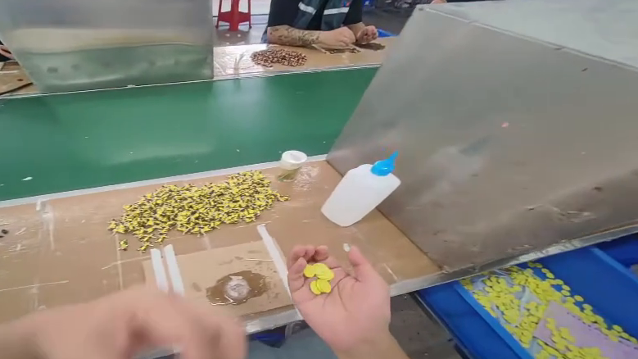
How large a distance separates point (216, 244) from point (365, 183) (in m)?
0.281

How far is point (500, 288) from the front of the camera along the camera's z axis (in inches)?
32.58

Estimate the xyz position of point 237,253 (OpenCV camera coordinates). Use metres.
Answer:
(-0.134, 0.168, 0.414)

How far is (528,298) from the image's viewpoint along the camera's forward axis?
83.1cm

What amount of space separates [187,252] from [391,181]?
0.365 m

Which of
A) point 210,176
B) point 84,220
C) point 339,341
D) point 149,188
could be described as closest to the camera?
point 339,341

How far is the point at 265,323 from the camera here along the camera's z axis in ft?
1.126

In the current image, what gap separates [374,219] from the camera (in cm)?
57.3

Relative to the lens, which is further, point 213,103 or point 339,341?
point 213,103

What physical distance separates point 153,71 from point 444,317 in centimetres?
124.7

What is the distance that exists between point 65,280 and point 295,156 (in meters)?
0.520

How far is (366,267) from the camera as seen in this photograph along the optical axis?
0.299m

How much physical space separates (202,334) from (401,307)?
134.2 cm

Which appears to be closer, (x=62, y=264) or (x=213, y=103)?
(x=62, y=264)

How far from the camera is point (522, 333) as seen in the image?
2.430ft

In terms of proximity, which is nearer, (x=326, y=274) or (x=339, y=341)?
(x=339, y=341)

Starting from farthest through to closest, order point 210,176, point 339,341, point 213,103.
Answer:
point 213,103 → point 210,176 → point 339,341

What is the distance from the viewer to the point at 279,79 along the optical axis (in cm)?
115.0

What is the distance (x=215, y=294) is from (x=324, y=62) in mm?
1280

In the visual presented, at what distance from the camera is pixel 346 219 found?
1.751 feet

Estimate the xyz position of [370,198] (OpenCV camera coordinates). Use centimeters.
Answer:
(7.9, 4.5, 48.6)

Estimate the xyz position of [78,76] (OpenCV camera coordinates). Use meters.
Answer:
(-0.725, -0.442, 0.682)

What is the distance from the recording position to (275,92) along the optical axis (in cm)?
116.5
